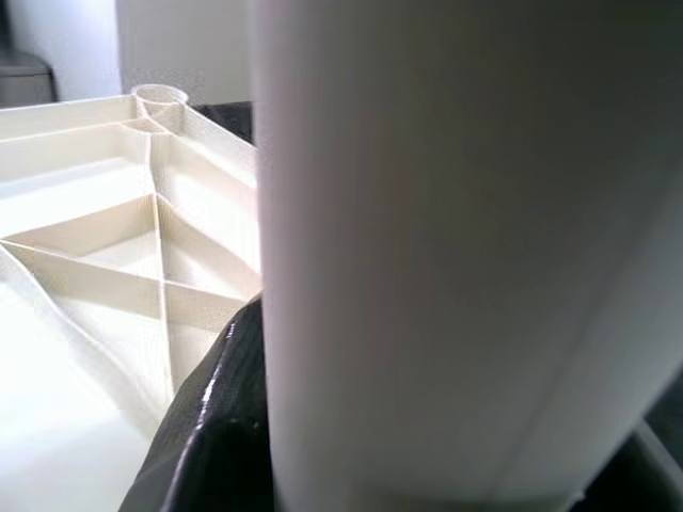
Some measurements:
What's the camera depth reading for the leg seen at [458, 268]? In m, please.
About 0.046 m.
Between the surface at [377, 29] and the leg seen at [458, 268], how far is it? In m, please.
About 0.025 m.
Along the optical axis, what's the offset from the surface at [464, 116] to the surface at [21, 76]? In m, please.
About 0.767 m.
Let me know the depth of the surface at [655, 168]. In m, please.
About 0.042 m.
Where along the depth axis is the surface at [273, 463], counting from the camera? In m, please.
About 0.060 m.
Depth estimate for the surface at [438, 159], please. In m, please.
About 0.043 m.
